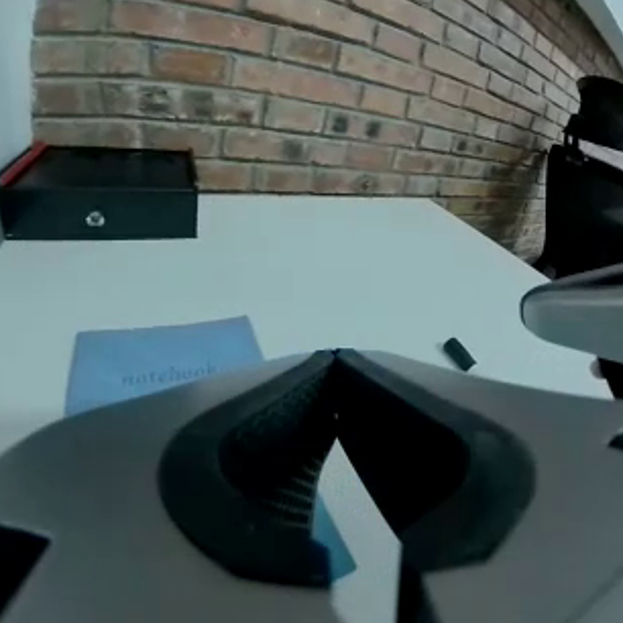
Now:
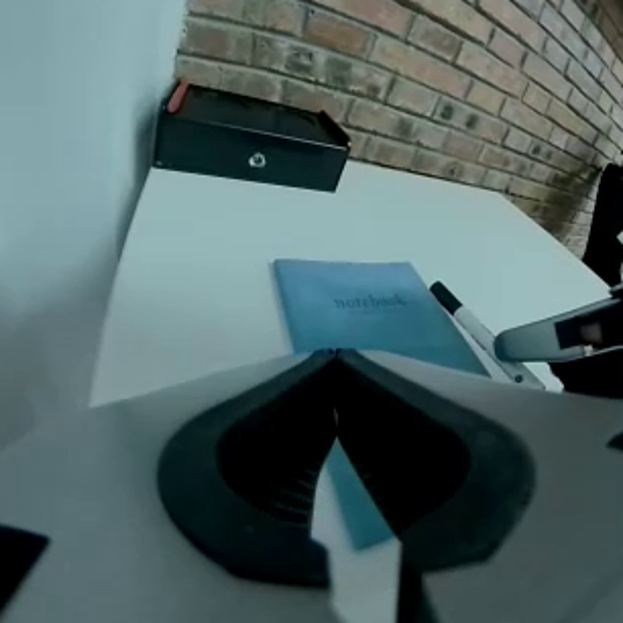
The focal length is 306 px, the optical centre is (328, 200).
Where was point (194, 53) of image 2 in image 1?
[48, 114]
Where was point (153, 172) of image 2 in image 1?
[4, 245]
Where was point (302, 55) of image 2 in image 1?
[155, 95]
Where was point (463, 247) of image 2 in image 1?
[350, 278]
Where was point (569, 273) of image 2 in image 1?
[506, 279]
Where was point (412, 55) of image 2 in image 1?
[281, 71]
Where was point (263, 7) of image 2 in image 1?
[104, 53]
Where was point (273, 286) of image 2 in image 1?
[70, 366]
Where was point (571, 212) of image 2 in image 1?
[521, 202]
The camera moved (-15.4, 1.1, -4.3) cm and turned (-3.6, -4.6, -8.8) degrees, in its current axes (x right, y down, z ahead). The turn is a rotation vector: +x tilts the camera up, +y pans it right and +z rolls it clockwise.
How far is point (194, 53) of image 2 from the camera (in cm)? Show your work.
Same point in image 1: (48, 114)
Lens distortion: too large to triangulate
Estimated depth: about 41.0 cm
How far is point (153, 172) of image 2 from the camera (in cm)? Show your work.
Same point in image 1: (4, 245)
Lens distortion: too large to triangulate
Estimated depth: about 33.1 cm
